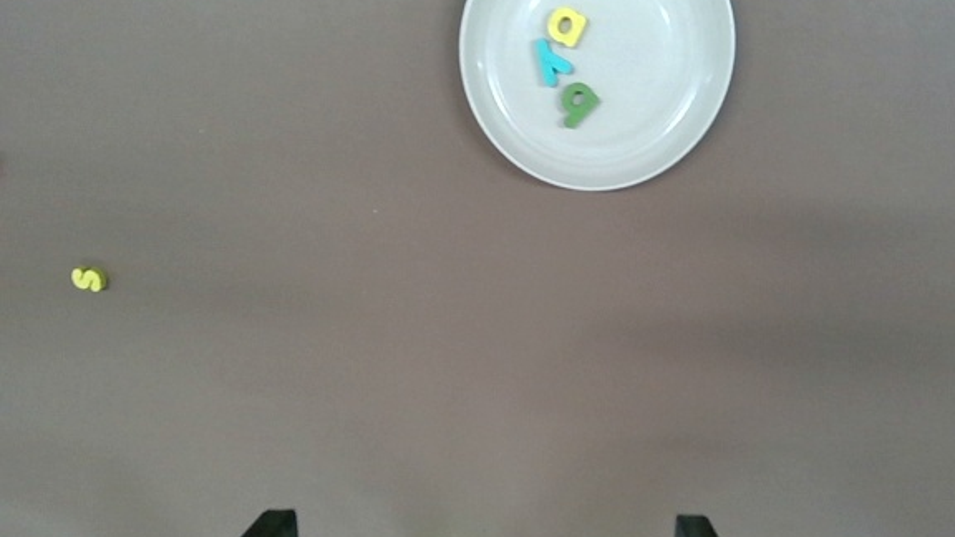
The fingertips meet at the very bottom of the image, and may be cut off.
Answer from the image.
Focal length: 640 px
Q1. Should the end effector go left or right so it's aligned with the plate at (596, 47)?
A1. The plate at (596, 47)? right.

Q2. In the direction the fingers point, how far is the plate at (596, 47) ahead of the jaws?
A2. About 34.1 cm along the axis.

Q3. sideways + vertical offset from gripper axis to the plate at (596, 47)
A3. Go 6.0 cm right and 20.8 cm up.

